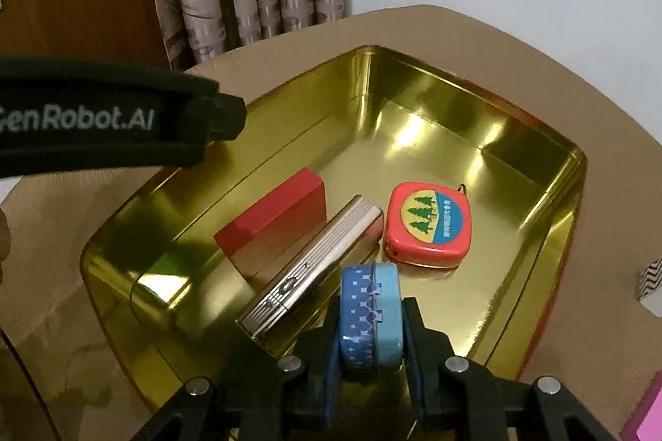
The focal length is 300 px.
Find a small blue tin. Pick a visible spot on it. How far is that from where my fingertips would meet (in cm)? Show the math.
Where the fingertips would meet: at (370, 295), depth ≈ 12.9 cm
Small blue tin: at (370, 320), depth ≈ 9.9 cm
Forward = object depth − fingertip depth = 9.9 − 12.9 = -3.0 cm
Right of the fingertips ≈ 0.0 cm
Down from the fingertips ≈ 0.0 cm
Straight-line distance = √(forward² + right² + down²) = √((-3.0)² + 0.0² + 0.0²) = 3.0 cm
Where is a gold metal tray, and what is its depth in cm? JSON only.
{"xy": [372, 119], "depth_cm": 23.5}
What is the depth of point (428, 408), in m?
0.063
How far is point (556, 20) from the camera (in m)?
0.324
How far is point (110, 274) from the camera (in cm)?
13.1
